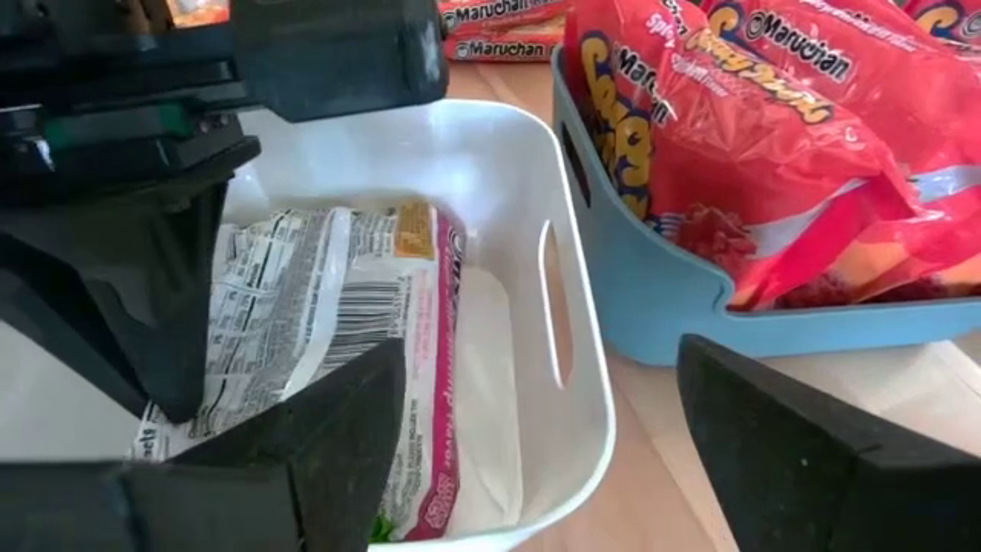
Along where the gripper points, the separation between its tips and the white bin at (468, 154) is 4.1 inches.
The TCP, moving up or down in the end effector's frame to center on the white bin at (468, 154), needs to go 1.2 inches up.
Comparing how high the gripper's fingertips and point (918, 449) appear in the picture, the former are higher.
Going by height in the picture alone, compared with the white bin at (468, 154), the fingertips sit lower.
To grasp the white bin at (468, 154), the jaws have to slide left.
